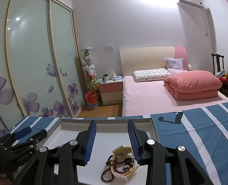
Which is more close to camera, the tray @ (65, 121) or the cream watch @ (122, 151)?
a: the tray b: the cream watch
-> b
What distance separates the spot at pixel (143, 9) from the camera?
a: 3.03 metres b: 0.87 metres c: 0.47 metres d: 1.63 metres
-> d
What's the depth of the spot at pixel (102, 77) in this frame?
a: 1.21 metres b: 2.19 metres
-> b
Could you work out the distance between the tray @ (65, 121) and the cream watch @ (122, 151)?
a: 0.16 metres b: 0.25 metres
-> b
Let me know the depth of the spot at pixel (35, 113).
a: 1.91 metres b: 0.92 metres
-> b
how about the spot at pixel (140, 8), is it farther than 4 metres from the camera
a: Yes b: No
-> b
